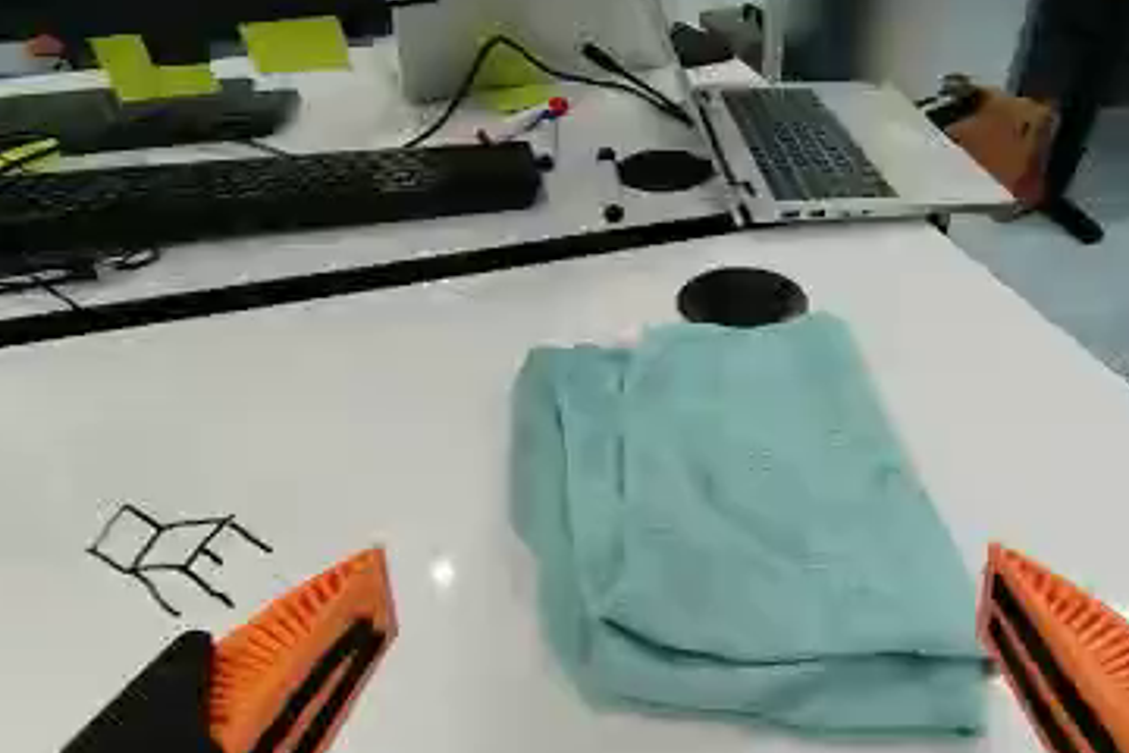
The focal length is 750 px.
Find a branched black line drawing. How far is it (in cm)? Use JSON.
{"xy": [183, 550], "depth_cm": 35.4}
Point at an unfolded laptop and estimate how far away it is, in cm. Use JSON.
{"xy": [823, 149], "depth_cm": 68.5}
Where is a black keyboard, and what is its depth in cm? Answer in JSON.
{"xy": [233, 192], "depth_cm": 58.1}
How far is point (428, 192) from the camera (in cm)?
59.8
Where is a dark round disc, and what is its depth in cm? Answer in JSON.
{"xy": [741, 293], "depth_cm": 52.8}
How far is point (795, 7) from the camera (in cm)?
218.4
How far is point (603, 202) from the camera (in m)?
0.633
